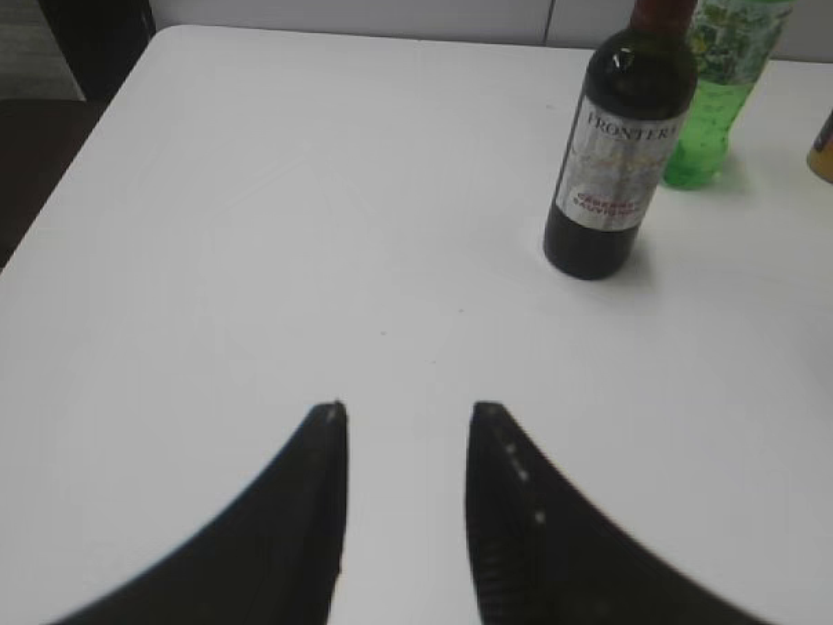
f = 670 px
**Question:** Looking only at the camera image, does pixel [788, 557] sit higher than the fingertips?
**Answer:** No.

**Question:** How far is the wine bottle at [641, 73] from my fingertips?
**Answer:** 29.3 centimetres from the fingertips.

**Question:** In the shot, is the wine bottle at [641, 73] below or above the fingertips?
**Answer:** In the shot, the wine bottle at [641, 73] is above the fingertips.

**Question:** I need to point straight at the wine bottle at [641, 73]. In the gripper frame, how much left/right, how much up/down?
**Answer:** Move the gripper 12.2 centimetres to the right and 4.6 centimetres up.

